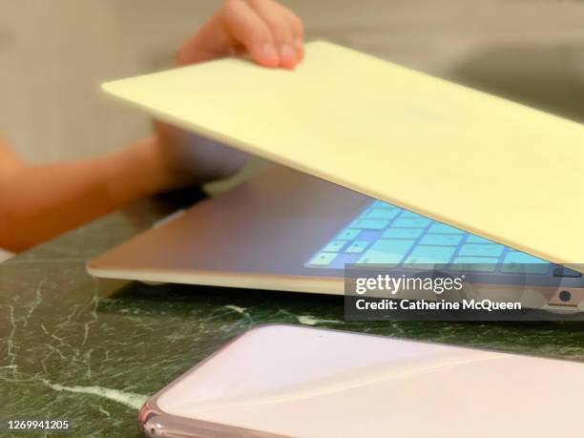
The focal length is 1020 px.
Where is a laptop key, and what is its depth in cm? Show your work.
Position in the image: (386, 252)
Edges: (357, 261), (412, 245)
Size in the image = √((412 − 357)² + (261 − 245)²) = 57 px
True size ≈ 2.4 cm
Distance from the camera = focal length × true size ÷ size in the image = 1020 × 2.4 ÷ 57 = 42.9 cm
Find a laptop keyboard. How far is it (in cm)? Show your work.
Position in the image: (418, 244)
Edges: (323, 246), (552, 265)
Size in the image = √((552 − 323)² + (265 − 246)²) = 230 px
True size ≈ 9.8 cm
Distance from the camera = focal length × true size ÷ size in the image = 1020 × 9.8 ÷ 230 = 43.5 cm
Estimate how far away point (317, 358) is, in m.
0.361
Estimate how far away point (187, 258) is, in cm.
45.1
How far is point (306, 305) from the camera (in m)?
0.426
